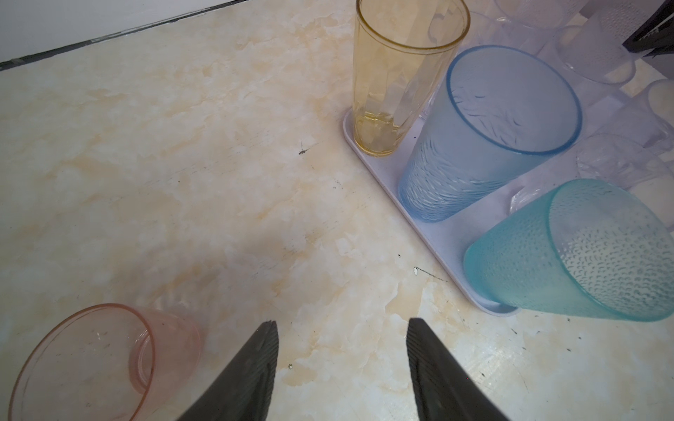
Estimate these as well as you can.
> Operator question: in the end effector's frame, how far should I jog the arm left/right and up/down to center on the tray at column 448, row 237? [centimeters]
Right 11.7 cm, down 5.9 cm
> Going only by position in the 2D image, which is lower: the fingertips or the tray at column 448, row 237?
The fingertips
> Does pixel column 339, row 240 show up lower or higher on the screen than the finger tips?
Higher
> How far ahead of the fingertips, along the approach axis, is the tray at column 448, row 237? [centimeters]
14.7 cm
